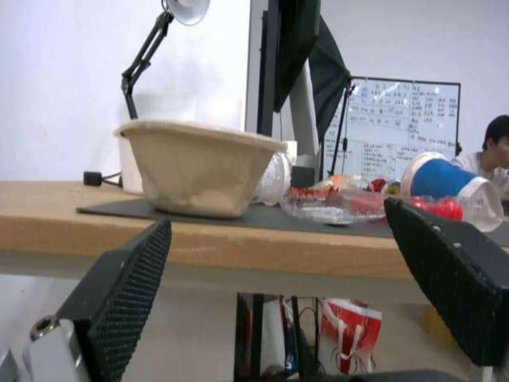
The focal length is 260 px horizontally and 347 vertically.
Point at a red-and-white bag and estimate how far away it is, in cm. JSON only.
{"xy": [350, 324], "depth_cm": 131.6}
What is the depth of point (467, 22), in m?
2.597
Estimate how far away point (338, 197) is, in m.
0.422
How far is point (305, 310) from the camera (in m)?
1.962
